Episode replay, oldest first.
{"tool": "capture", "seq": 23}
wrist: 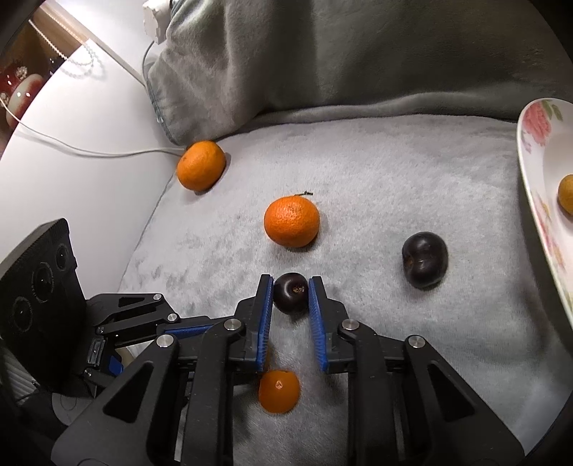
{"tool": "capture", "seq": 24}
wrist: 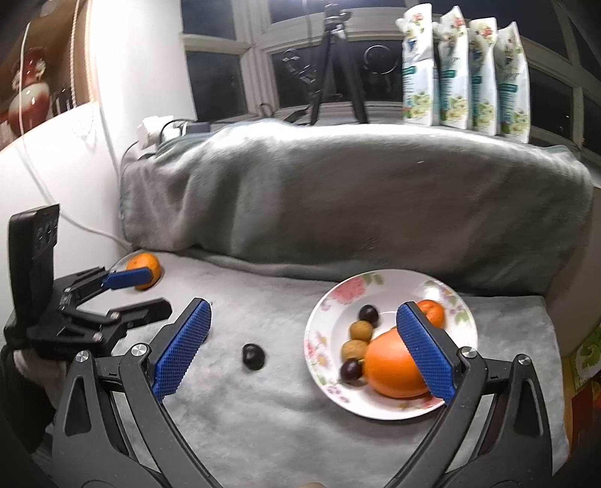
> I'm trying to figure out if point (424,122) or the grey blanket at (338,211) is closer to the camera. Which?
The grey blanket at (338,211)
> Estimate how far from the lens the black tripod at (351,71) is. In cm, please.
Approx. 24.7 cm
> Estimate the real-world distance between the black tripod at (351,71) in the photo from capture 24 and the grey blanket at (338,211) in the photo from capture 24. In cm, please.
Approx. 19.4 cm
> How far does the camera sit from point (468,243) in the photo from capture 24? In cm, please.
Approx. 21.4 cm
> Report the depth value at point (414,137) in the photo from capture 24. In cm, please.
Approx. 19.2 cm
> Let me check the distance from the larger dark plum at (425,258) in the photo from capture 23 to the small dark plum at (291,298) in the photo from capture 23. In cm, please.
Approx. 7.3 cm
